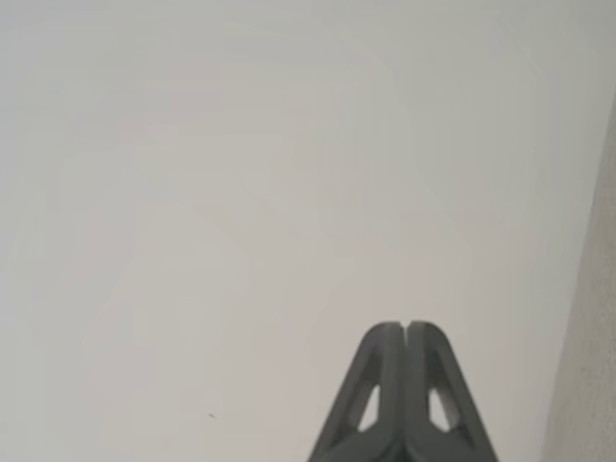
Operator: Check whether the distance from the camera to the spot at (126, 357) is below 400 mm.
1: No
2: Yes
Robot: 1
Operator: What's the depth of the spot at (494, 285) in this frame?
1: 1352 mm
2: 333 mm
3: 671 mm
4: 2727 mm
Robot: 3
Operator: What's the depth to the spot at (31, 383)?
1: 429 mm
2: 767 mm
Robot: 2
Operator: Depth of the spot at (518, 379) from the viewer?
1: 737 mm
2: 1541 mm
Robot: 1
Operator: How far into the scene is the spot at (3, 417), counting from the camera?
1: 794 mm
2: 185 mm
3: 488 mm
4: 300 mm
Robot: 1
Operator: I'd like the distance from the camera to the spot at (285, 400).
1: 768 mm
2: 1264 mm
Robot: 1
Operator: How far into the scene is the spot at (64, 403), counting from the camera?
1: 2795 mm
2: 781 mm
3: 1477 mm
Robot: 2
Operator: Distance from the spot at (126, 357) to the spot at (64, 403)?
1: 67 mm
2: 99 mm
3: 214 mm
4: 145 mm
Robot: 2
